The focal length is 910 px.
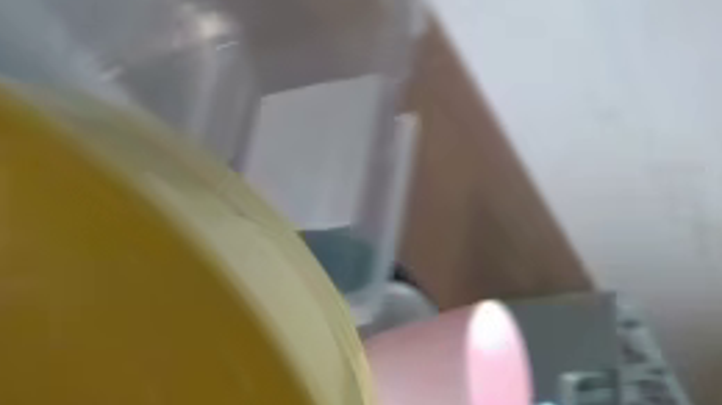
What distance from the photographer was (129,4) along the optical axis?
15.58 inches

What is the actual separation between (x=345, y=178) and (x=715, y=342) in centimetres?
86.4

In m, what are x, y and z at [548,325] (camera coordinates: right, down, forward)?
(0.146, 0.096, 0.693)

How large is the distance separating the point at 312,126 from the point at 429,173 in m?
0.275

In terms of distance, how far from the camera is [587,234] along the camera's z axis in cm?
94.5

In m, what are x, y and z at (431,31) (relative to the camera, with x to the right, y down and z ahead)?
(0.057, -0.136, 0.725)

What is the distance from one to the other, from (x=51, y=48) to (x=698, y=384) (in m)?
1.040

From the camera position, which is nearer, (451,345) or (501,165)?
(451,345)

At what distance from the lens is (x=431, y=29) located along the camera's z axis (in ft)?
2.383

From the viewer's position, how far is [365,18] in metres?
0.416

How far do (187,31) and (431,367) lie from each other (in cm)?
19.5

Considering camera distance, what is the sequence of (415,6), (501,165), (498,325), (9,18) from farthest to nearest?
(501,165)
(498,325)
(415,6)
(9,18)

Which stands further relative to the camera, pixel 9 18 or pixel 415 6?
pixel 415 6

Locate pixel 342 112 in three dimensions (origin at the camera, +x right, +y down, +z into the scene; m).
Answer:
(-0.007, -0.038, 0.387)

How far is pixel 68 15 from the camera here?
36.0 centimetres

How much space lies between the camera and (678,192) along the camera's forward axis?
34.31 inches

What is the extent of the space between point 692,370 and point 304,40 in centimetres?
89.0

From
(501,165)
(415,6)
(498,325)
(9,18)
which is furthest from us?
(501,165)

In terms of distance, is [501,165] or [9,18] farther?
[501,165]

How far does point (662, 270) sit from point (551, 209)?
16.4 cm

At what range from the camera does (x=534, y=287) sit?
817 mm

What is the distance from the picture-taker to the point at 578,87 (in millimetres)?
779

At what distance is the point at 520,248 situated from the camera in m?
0.807
